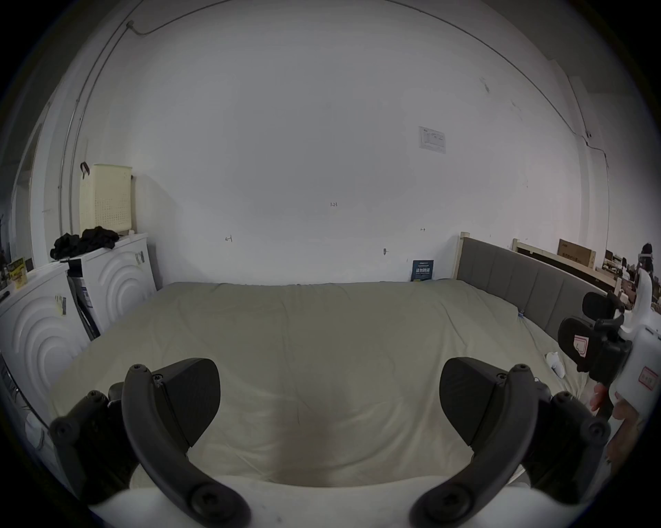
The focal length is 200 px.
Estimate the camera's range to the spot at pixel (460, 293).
About 38.3 inches from the camera.
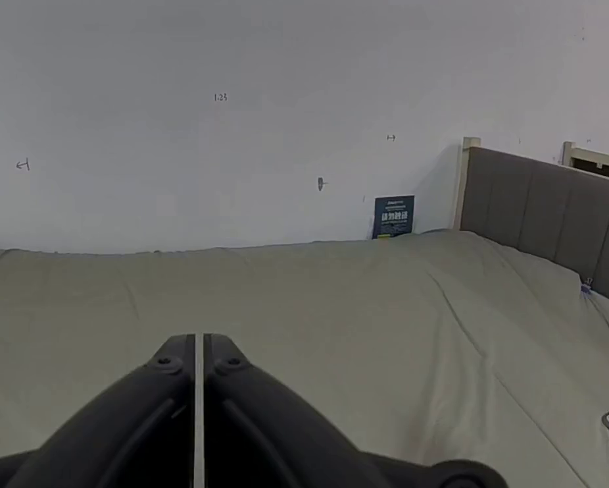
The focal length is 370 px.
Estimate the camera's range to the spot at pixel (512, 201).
About 45.1 inches from the camera.
